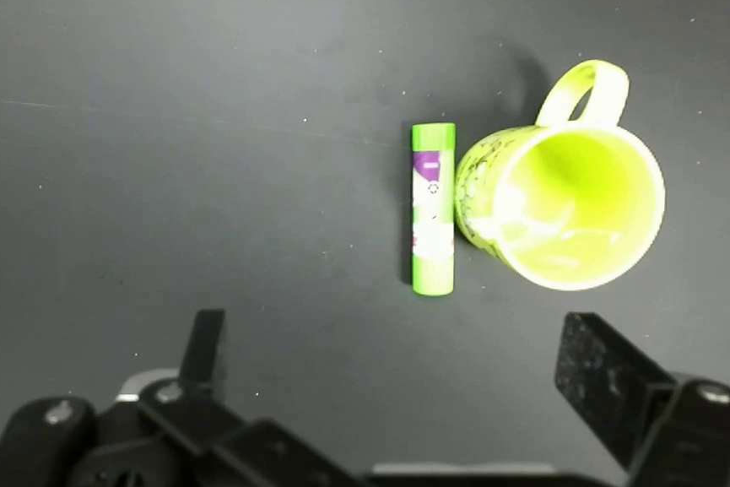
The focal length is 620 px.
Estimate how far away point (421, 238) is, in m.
0.395
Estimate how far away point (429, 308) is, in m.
0.427
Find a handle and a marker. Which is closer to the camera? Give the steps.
Handle: at (598, 78), depth ~ 32.4 cm
Marker: at (433, 134), depth ~ 38.1 cm
Compare the depths: 32.4 < 38.1
Closer to the camera: handle
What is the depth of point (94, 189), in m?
0.417
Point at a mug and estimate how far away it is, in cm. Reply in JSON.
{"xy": [560, 181], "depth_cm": 39.4}
